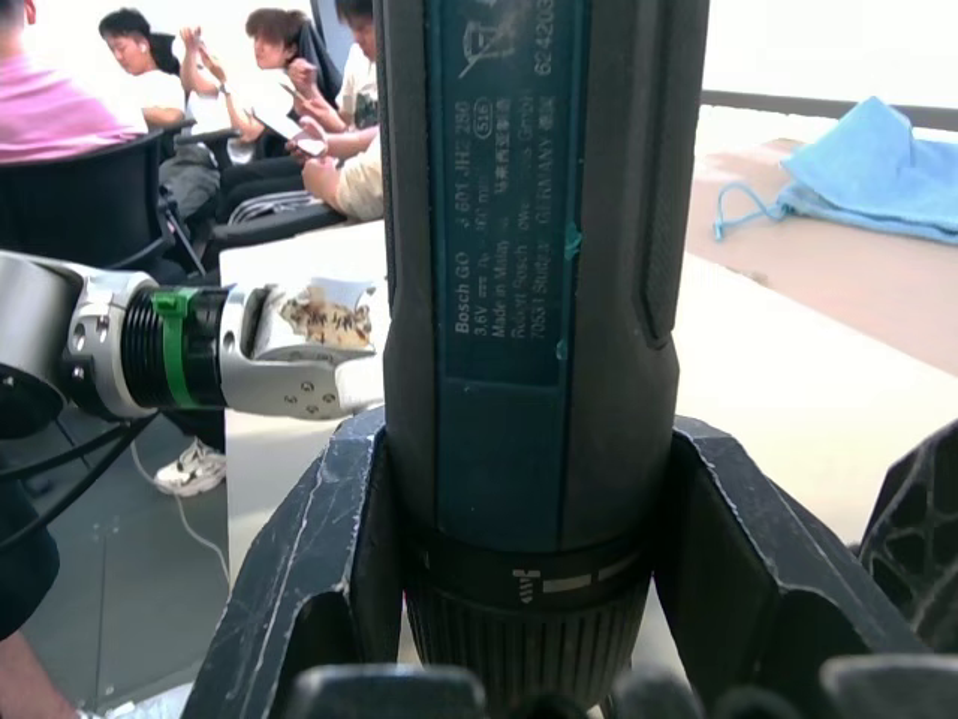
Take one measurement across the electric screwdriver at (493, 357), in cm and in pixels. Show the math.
True size: about 3.4 cm
Opposite edges: (385, 357), (675, 357)
Size in the image = 675 - 385 = 290 px
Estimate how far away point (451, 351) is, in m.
0.06
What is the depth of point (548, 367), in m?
0.06
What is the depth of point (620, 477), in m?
0.07
